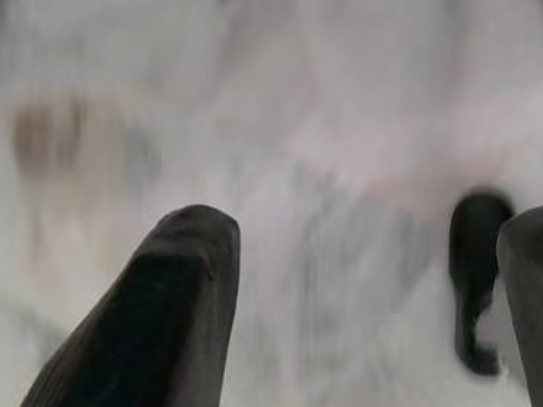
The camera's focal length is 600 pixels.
Find the distance between the point at (540, 267) and the camera. (Unit: inches) Digits only.
3.2
Tell me if the point at (187, 54) is nearer to the camera than 50 inches. Return a boolean.
true
How far is the point at (342, 345) from where the picture was taken (inches)? Digits only.
25.7
